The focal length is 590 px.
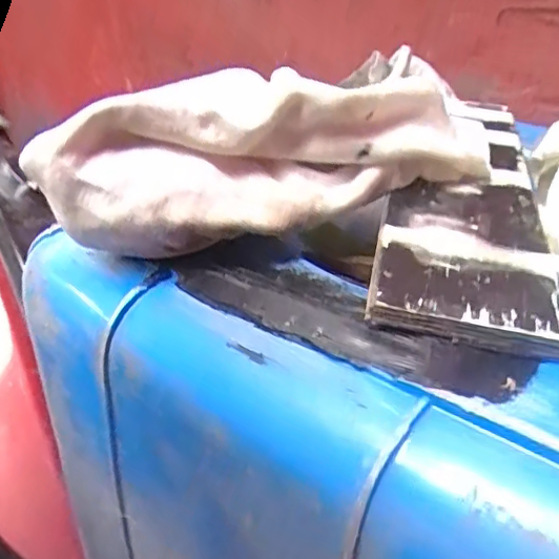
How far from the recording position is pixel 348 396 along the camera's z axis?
0.177 m

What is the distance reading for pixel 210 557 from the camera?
222 millimetres

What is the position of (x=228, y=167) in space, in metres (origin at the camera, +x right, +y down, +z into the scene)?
(-0.021, -0.046, 0.242)

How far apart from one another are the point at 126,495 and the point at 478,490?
6.60 inches

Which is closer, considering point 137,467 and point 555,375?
point 555,375

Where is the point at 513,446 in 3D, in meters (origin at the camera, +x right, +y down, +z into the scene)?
(0.061, 0.043, 0.154)

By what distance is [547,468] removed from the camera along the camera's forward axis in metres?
0.149

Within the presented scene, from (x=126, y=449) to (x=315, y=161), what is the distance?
5.69 inches

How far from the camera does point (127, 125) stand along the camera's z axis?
227 millimetres

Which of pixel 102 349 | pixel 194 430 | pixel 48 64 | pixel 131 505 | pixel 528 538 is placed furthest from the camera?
pixel 48 64

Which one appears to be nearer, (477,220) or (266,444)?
(266,444)

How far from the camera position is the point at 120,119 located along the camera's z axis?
224mm

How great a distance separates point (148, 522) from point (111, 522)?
1.71 inches

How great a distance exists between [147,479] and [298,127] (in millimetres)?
154

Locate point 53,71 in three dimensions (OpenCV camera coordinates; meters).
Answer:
(-0.436, -0.400, 1.138)

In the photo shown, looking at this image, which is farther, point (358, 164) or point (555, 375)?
point (358, 164)

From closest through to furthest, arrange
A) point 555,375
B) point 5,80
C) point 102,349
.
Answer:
point 555,375
point 102,349
point 5,80

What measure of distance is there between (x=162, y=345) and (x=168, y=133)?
82 mm

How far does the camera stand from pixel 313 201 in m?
0.239

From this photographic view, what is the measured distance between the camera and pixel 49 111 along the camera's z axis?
120.9cm

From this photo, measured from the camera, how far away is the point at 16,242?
29.33 inches

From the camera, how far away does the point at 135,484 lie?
0.823 feet

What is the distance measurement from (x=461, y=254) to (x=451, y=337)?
41 millimetres
